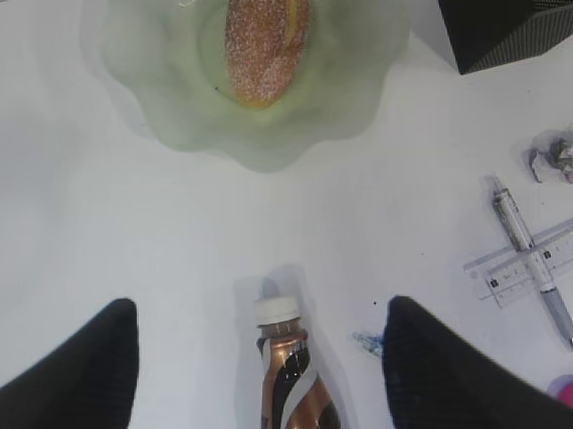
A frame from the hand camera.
Input: How should I move — left/right, up/down — so the gripper aims at the bread @ (267, 15)? Reply in plain English.
Output: Adjust 0.3 in right and 2.8 in up.
Input: Robot, how far forward along the gripper's axis is the bread @ (267, 15) from your fingertips? Reply in plain English.
Output: Looks like 10.5 in.
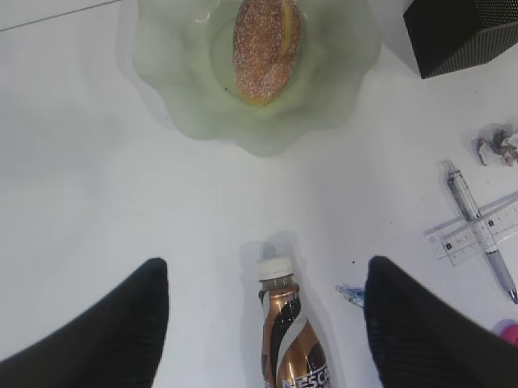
Input: How should I move — left/right, up/down — so the gripper aims at the bread @ (269, 24)? Reply in plain English.
Output: Adjust 0.2 in right and 2.9 in up.
Input: Robot, how far forward along the gripper's axis is the bottle @ (294, 363) from your fingertips? Reply in plain English.
Output: Looks like 6.0 in.
